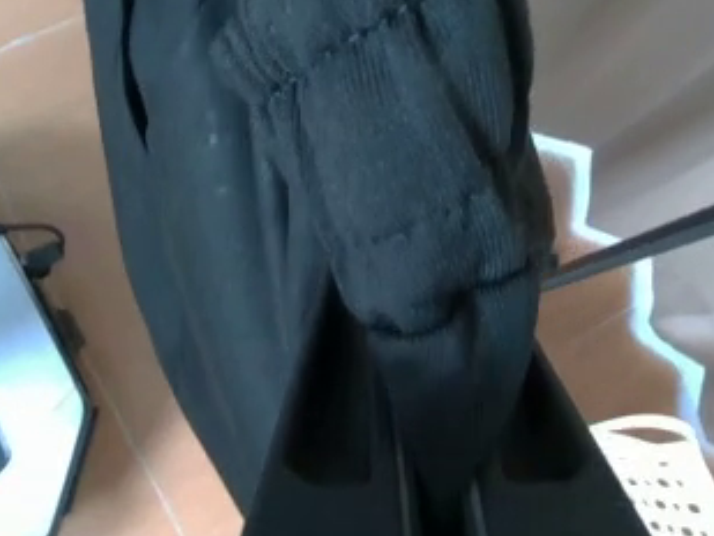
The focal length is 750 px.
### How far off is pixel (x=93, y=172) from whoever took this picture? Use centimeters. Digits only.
115.7

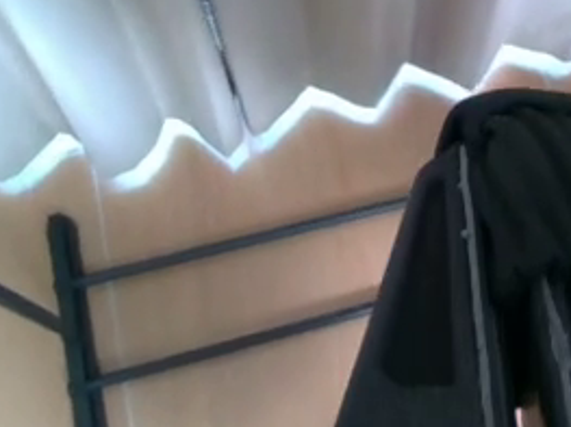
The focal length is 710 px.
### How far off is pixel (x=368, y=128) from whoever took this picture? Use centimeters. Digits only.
130.0

